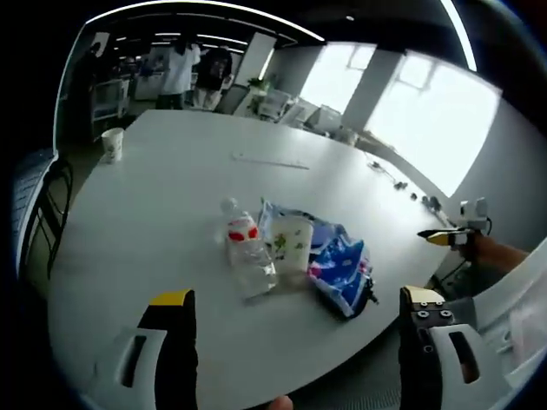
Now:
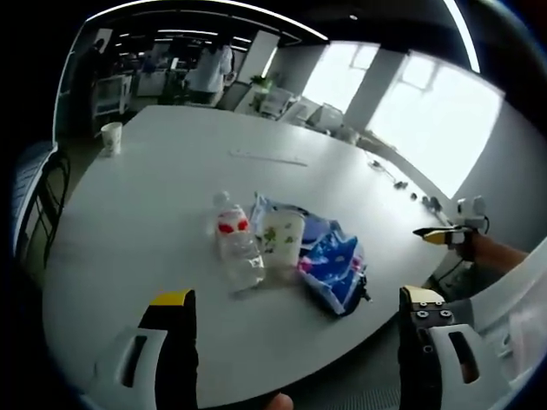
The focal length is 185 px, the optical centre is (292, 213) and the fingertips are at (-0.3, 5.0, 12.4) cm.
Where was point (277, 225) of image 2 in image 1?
[287, 232]
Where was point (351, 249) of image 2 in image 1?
[358, 253]
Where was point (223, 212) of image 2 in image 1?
[233, 220]
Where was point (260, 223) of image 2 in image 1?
[269, 229]
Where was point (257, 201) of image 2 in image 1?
[264, 207]
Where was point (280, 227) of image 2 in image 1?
[290, 233]
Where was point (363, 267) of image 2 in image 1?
[369, 270]
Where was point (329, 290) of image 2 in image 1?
[339, 294]
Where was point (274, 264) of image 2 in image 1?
[285, 270]
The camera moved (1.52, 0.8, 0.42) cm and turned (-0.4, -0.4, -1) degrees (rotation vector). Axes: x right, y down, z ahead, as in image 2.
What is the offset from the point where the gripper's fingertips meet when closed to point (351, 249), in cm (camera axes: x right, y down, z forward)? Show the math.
In image 1: (358, 253)
Lens distortion: small
Corrected for the turn = (358, 253) rotated by (0.4, 0.4, 1) degrees = (359, 253)
Disparity in x = 359 - 351 = 8 px, too small to triangulate
Estimated depth ~ 31.5 cm
Right of the camera ~ 10.6 cm
Down from the camera ~ 6.5 cm
Offset = (right, down, depth) - fingertips = (10.6, 6.5, 31.5) - (-0.3, 5.0, 12.4) = (10.9, 1.5, 19.1) cm
If I closed now, would that point be between the fingertips? no
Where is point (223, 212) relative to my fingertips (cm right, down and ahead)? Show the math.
In image 1: (233, 220)
Lens distortion: too large to triangulate
Estimated depth ~ 27.0 cm
Right of the camera ~ -10.5 cm
Down from the camera ~ -0.2 cm
Offset = (right, down, depth) - fingertips = (-10.5, -0.2, 27.0) - (-0.3, 5.0, 12.4) = (-10.2, -5.2, 14.6) cm
If I closed now, would that point be between the fingertips? no
